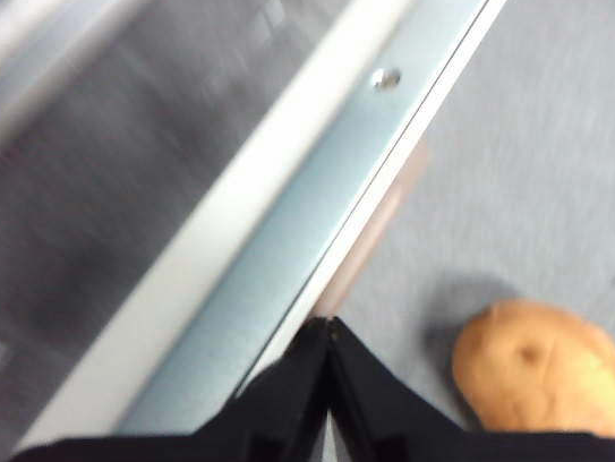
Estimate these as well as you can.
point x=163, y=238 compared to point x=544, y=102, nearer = Point x=163, y=238.
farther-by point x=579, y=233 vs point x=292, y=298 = 6.0 in.
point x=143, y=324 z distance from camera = 4.3 in.
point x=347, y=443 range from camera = 3.8 in.
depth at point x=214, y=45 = 10.0 in.
